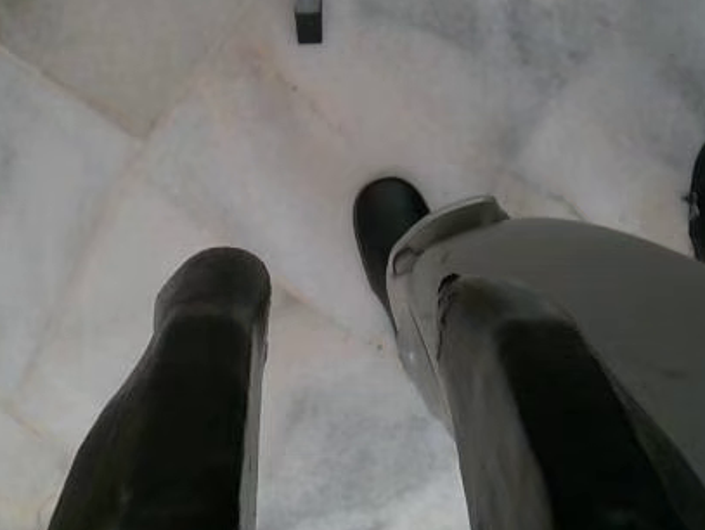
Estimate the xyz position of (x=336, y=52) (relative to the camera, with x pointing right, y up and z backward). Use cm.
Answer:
(-1.5, 18.8, -61.9)

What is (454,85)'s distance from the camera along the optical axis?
0.63 m

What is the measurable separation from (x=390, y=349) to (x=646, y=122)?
0.30 meters

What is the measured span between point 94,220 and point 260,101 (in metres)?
0.19

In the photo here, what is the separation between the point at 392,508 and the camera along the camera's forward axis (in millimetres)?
679

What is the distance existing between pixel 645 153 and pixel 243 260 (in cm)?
61.7

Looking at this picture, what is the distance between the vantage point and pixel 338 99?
62.5 centimetres

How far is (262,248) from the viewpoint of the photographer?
642 millimetres

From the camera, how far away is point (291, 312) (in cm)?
65.1

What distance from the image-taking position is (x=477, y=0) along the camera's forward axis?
2.027ft

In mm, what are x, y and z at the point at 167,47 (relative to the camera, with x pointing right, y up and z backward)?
(-167, 195, -614)

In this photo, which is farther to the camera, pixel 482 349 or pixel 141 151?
pixel 141 151

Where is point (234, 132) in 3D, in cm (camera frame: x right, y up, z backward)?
(-10.7, 11.9, -62.7)

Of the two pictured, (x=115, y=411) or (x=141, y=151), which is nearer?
(x=115, y=411)

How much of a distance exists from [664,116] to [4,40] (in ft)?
1.96

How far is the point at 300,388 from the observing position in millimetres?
660

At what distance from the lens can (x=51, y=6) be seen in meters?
0.61

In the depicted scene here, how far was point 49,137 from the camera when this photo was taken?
2.047ft

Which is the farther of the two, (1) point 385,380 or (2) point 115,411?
(1) point 385,380

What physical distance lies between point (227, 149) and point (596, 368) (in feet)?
1.91

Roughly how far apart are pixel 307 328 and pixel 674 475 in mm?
593
